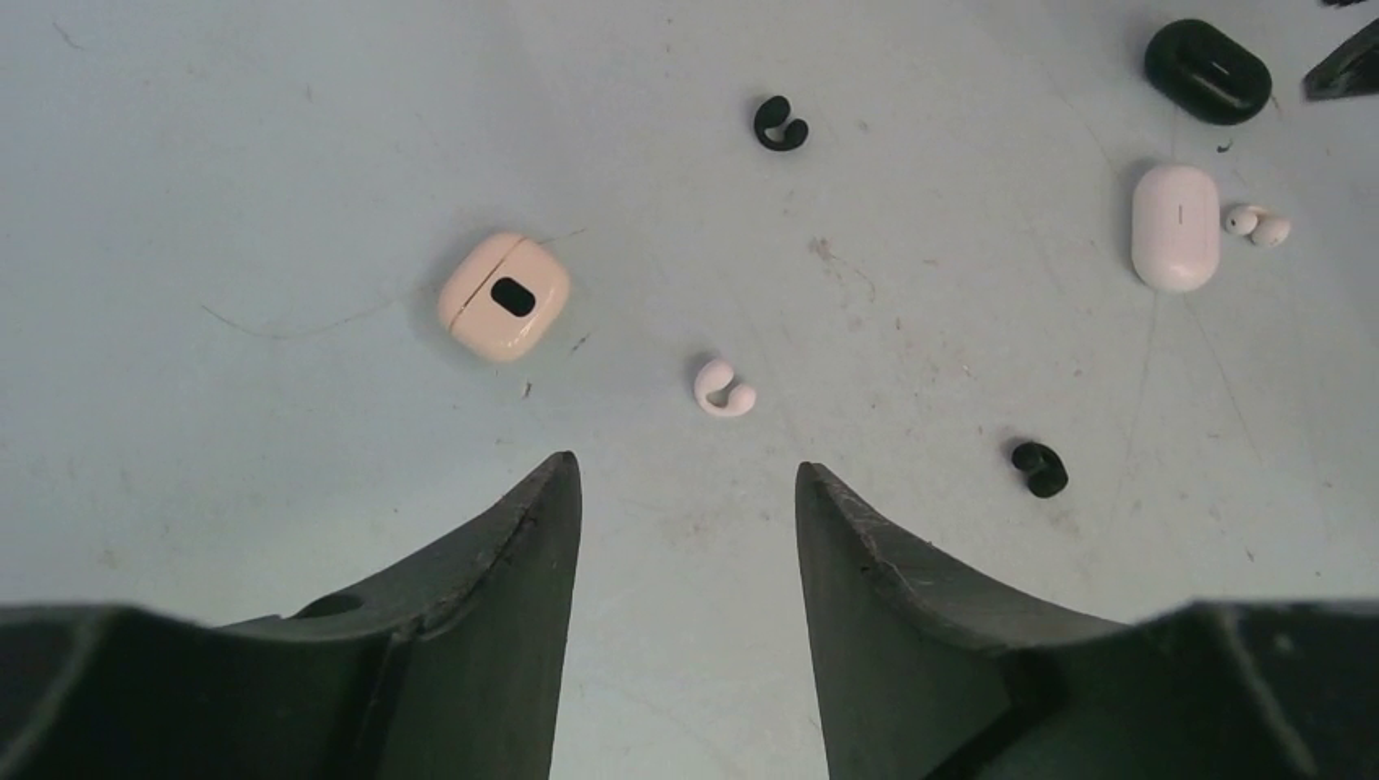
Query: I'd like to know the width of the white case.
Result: approx. 4.1 centimeters
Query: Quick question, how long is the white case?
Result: approx. 6.4 centimeters
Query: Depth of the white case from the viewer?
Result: approx. 33.6 centimeters
